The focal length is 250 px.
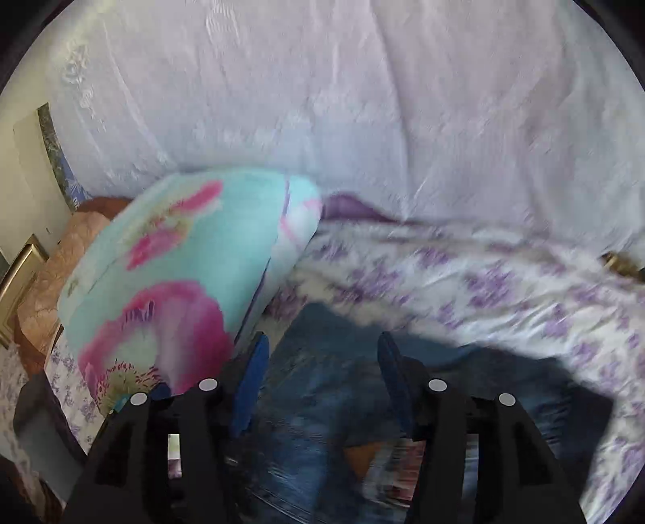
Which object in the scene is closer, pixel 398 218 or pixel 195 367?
pixel 195 367

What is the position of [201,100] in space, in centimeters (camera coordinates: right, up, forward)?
(-20.2, 28.7, 29.5)

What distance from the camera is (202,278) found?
260mm

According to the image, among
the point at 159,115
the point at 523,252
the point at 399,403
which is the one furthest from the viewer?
the point at 159,115

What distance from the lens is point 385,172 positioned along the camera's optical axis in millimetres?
329

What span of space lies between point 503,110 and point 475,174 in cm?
9.8

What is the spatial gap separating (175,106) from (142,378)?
1.424ft

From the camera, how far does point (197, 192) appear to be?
14.61 inches

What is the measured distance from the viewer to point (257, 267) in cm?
28.7

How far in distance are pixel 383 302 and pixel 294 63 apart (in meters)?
0.340

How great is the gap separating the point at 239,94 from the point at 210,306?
0.304 m

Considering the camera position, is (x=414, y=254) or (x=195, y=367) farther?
(x=414, y=254)

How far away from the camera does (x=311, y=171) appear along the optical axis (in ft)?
1.217

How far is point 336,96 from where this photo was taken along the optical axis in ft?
0.847

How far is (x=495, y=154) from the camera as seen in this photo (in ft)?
0.724

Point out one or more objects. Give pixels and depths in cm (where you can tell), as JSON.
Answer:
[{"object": "pillow", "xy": [182, 262], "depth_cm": 27.5}, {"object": "jeans", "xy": [315, 403]}]

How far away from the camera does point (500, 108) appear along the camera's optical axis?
0.574ft

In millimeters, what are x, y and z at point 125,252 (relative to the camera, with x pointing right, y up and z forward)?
(-339, 38, 323)
